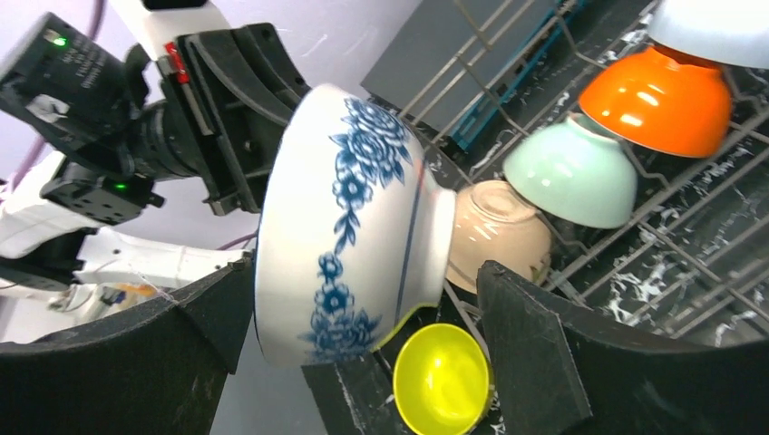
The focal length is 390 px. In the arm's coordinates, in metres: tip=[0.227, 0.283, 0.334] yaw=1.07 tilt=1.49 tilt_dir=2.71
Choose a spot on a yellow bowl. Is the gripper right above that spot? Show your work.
Yellow bowl: at (442, 373)
Going straight down, the gripper lands at: (364, 267)
Offset right in the picture ≈ -0.155 m (measured in the arm's xy plane; from this camera angle, the point appears right of the landing spot)
Offset up in the picture ≈ 0.037 m (measured in the arm's xy plane; from this camera angle, the point appears below the landing spot)
Picture right, in the arm's axes = (cos(yaw), sin(yaw)) = (cos(1.07), sin(1.07)) = (0.480, 0.877)
Picture up, in the arm's axes = (-sin(yaw), cos(yaw)) = (-0.877, 0.480)
Move = offset right × picture right + offset up × picture up = -0.155 × (0.480, 0.877) + 0.037 × (-0.877, 0.480) = (-0.107, -0.118) m
Target = tip + move = (0.227, 0.283) + (-0.107, -0.118) = (0.120, 0.165) m
Distance to move = √((-0.107)² + (-0.118)²) = 0.159 m
Lined up (within 0.02 m)? 0.159 ≥ 0.02, so no
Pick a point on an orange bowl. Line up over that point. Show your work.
Orange bowl: at (657, 99)
Going straight down, the gripper lands at: (364, 267)
Offset right in the picture ≈ 0.131 m
Offset up in the picture ≈ 0.175 m
Picture right, in the arm's axes = (cos(yaw), sin(yaw)) = (cos(1.07), sin(1.07)) = (0.480, 0.877)
Picture up, in the arm's axes = (-sin(yaw), cos(yaw)) = (-0.877, 0.480)
Move = offset right × picture right + offset up × picture up = 0.131 × (0.480, 0.877) + 0.175 × (-0.877, 0.480) = (-0.091, 0.199) m
Target = tip + move = (0.227, 0.283) + (-0.091, 0.199) = (0.136, 0.482) m
Distance to move = √((-0.091)² + 0.199²) = 0.219 m
Lined up before moving (within 0.02 m)? 0.219 ≥ 0.02, so no
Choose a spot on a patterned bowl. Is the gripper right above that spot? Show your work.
Patterned bowl: at (356, 227)
Going straight down, the gripper lands at: (364, 267)
Offset right in the picture ≈ 0.019 m (measured in the arm's xy plane; from this camera angle, the point appears left of the landing spot)
Offset up in the picture ≈ -0.002 m
Picture right, in the arm's axes = (cos(yaw), sin(yaw)) = (cos(1.07), sin(1.07)) = (0.480, 0.877)
Picture up, in the arm's axes = (-sin(yaw), cos(yaw)) = (-0.877, 0.480)
Move = offset right × picture right + offset up × picture up = 0.019 × (0.480, 0.877) + (-0.002) × (-0.877, 0.480) = (0.011, 0.016) m
Target = tip + move = (0.227, 0.283) + (0.011, 0.016) = (0.238, 0.299) m
Distance to move = √(0.011² + 0.016²) = 0.019 m
Lined up (within 0.02 m)? 0.019 < 0.02, so yes
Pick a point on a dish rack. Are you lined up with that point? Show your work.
Dish rack: at (676, 283)
Going straight down, the gripper lands at: (364, 267)
Offset right in the picture ≈ 0.090 m
Offset up in the picture ≈ 0.077 m (measured in the arm's xy plane; from this camera angle, the point appears below the landing spot)
Picture right, in the arm's axes = (cos(yaw), sin(yaw)) = (cos(1.07), sin(1.07)) = (0.480, 0.877)
Picture up, in the arm's axes = (-sin(yaw), cos(yaw)) = (-0.877, 0.480)
Move = offset right × picture right + offset up × picture up = 0.090 × (0.480, 0.877) + 0.077 × (-0.877, 0.480) = (-0.024, 0.116) m
Target = tip + move = (0.227, 0.283) + (-0.024, 0.116) = (0.203, 0.399) m
Distance to move = √((-0.024)² + 0.116²) = 0.118 m
Lined up (within 0.02 m)? 0.118 ≥ 0.02, so no
